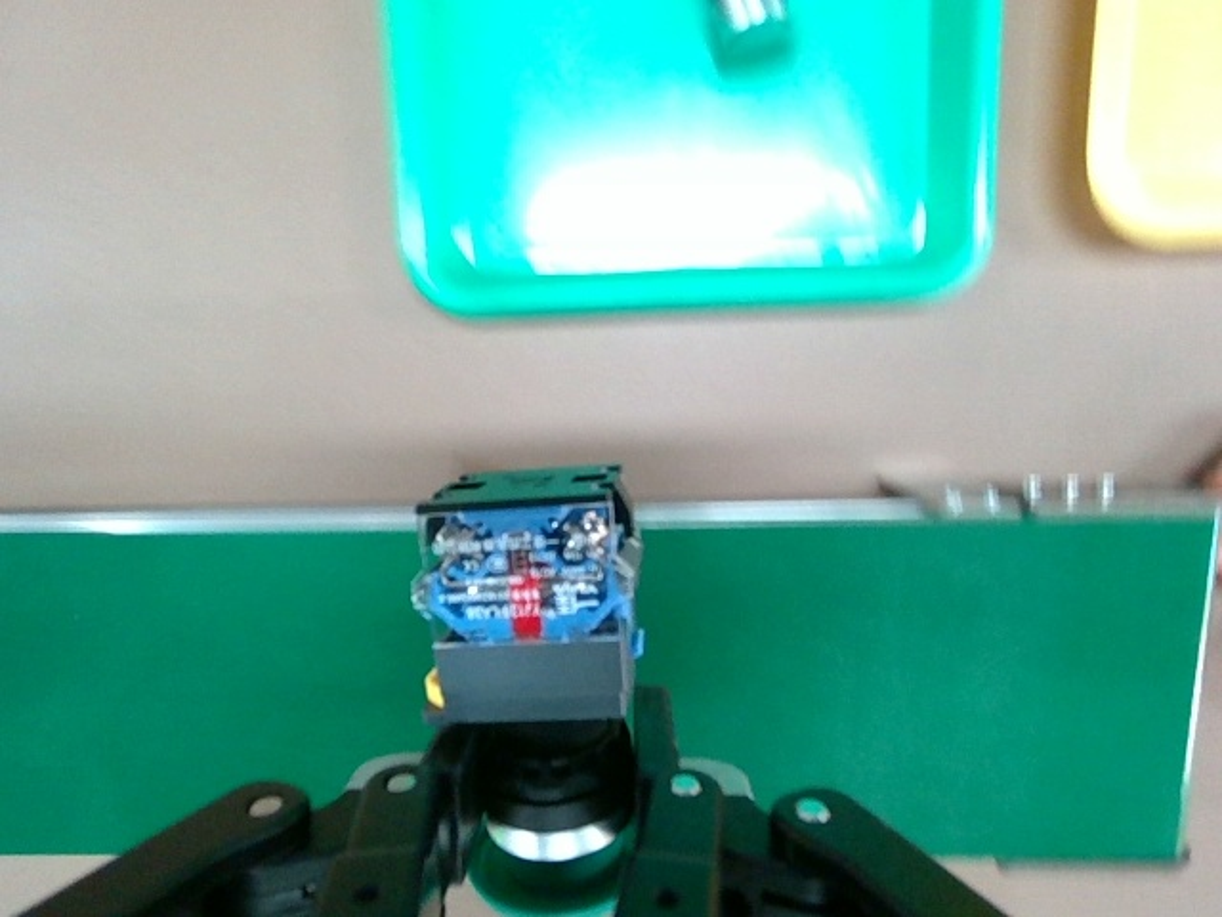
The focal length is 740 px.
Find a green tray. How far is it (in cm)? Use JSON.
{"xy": [667, 247], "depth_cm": 33.9}
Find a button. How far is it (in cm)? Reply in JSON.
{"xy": [526, 608], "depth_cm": 12.2}
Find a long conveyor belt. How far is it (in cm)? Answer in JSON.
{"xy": [957, 669], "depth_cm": 29.6}
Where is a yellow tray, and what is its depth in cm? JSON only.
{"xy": [1158, 134], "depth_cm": 32.2}
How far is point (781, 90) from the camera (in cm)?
32.6
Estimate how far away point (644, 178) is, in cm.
33.5
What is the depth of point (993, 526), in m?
0.285
